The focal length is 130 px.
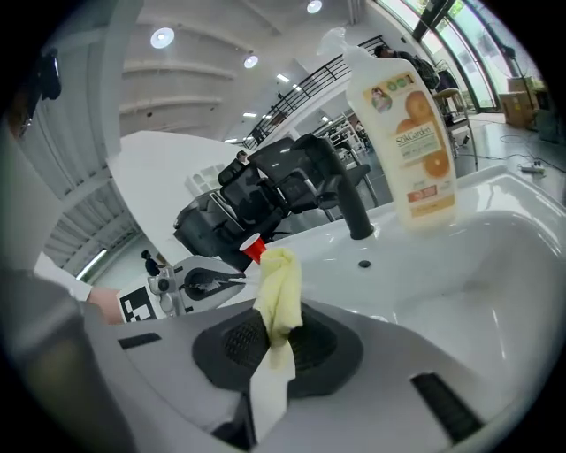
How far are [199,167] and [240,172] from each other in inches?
75.43

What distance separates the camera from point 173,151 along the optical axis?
2.052 m

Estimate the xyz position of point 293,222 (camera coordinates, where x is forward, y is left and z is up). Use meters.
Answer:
(1.420, -0.103, 0.086)

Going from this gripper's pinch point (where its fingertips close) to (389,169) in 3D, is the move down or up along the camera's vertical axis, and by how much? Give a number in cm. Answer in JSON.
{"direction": "up", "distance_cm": 13.4}

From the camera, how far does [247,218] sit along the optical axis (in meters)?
1.427

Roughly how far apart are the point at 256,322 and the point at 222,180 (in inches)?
61.92

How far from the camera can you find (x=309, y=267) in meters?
0.266

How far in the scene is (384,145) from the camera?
0.410ft

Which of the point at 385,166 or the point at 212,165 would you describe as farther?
the point at 212,165

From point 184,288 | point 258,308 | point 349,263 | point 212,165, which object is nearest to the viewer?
point 258,308

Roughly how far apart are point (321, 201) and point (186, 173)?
300.3 centimetres

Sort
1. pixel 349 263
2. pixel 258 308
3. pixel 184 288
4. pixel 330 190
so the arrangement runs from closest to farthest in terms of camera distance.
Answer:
pixel 258 308
pixel 330 190
pixel 184 288
pixel 349 263

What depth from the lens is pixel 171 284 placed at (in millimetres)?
159

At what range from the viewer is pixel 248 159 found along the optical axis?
0.967 meters

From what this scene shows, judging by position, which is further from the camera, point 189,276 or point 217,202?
point 217,202

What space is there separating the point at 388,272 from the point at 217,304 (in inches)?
9.67

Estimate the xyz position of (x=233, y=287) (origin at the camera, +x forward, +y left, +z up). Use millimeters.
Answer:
(173, 70, -79)

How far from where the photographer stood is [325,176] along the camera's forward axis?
19.8cm

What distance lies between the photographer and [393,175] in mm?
140

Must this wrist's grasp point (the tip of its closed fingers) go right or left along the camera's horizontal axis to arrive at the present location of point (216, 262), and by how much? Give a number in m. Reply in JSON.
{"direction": "left", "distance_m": 0.094}

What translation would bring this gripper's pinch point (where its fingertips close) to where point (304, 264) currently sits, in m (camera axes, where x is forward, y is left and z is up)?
(0.178, -0.053, -0.020)

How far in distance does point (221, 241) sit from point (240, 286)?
3.942ft

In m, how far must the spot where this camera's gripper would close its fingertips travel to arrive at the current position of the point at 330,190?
0.114

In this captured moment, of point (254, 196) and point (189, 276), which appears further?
point (254, 196)

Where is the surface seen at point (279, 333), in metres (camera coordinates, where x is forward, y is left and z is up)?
(0.081, 0.003, -0.073)

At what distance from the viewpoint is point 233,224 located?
1.395 meters

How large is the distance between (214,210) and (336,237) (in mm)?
1353
